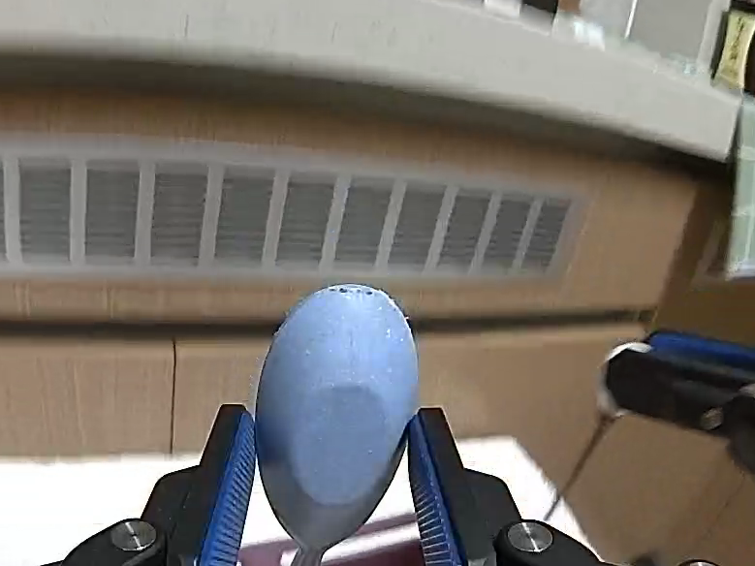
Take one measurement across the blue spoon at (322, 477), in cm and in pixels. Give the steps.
Actual span ~ 2.8 cm
Opposite edges: (256, 454), (381, 498)
Span in the image = sqrt((381 - 256)**2 + (498 - 454)**2) = 133 px
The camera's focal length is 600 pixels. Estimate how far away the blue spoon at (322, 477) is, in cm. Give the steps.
Distance = focal length * actual span / span in the image = 600 * 2.8 / 133 = 12.6 cm
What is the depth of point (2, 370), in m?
0.332
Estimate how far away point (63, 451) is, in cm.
37.1
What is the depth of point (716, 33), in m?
0.852
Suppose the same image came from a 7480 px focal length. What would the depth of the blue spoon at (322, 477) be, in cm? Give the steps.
Distance = focal length * actual span / span in the image = 7480 * 2.8 / 133 = 157.5 cm
